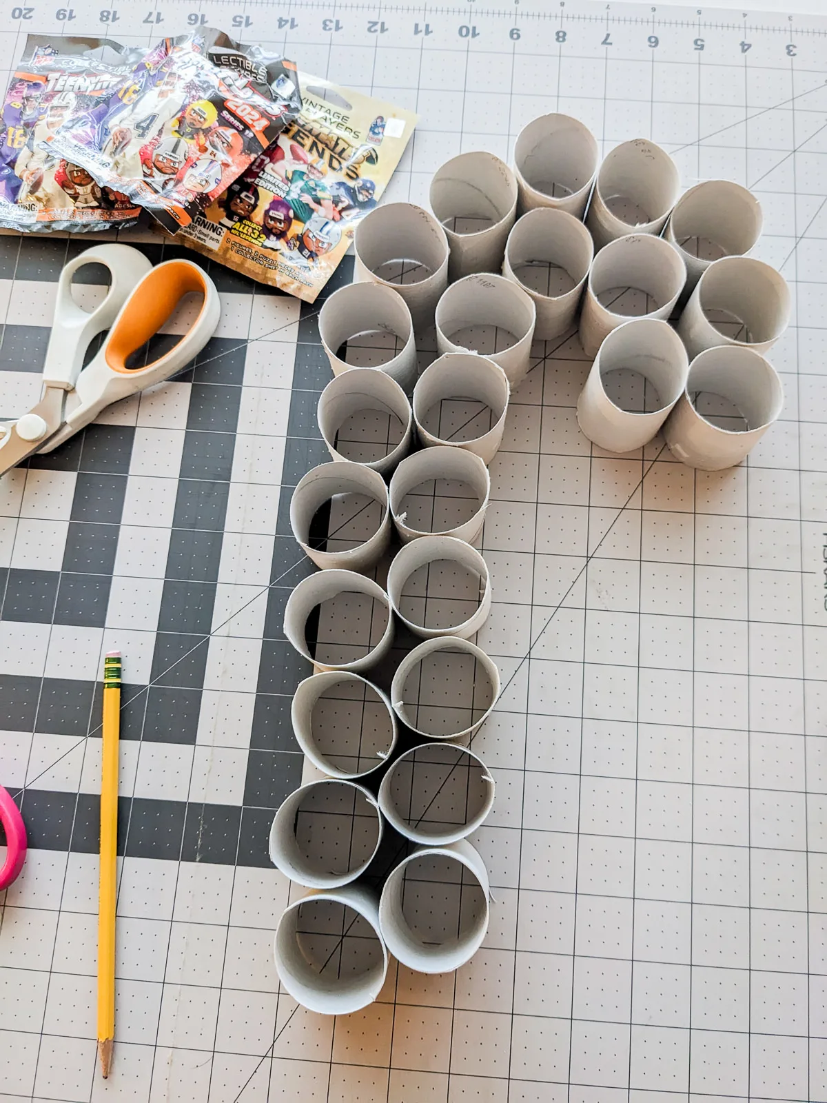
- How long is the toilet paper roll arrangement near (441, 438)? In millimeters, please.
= 402
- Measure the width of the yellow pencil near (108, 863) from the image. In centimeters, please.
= 0.6
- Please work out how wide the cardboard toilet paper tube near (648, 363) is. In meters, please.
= 0.039
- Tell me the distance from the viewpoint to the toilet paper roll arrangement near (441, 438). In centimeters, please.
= 51.9
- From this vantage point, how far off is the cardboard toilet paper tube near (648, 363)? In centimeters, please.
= 50.9
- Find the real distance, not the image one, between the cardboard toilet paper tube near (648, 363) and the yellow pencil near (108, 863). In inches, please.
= 12.7
